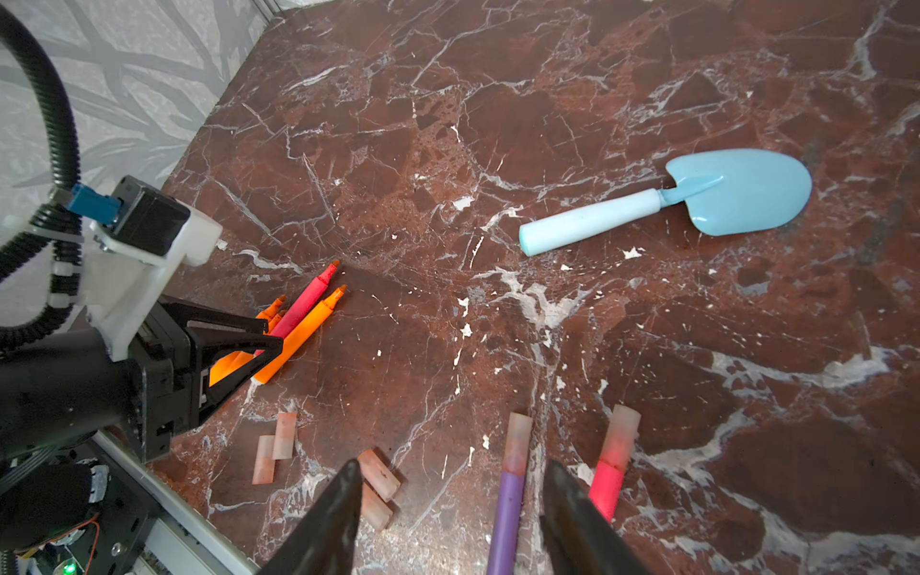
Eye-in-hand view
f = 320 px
- Is more or less of the red pen at (624, 418) found on the photo's right half than on its left half?
- more
- Of the left or right border of the picture, which does the red pen at (624, 418) sit nearer to?
- right
